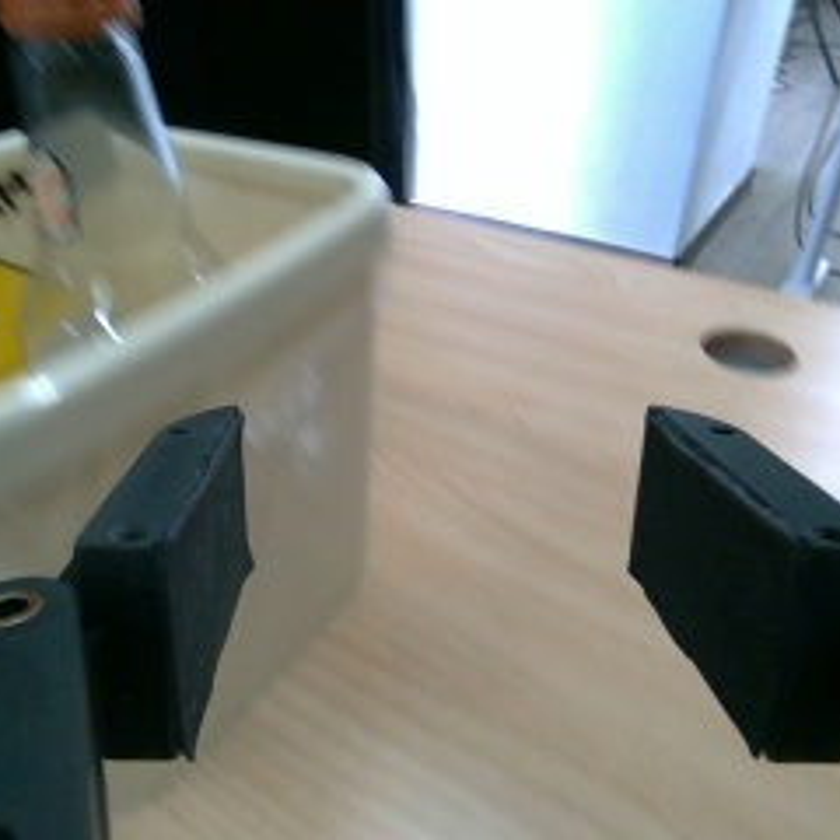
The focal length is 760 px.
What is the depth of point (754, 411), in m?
0.375
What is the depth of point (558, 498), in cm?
32.8
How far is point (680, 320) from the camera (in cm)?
45.1
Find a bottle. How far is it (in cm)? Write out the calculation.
Pixel: (117, 260)
Edges: (28, 179), (178, 165)
Apparent size = sqrt((178 - 28)^2 + (179 - 165)^2) = 151 px
Physical size ≈ 3.3 cm
Depth = focal length * physical size / apparent size = 760 * 3.3 / 151 = 16.6 cm
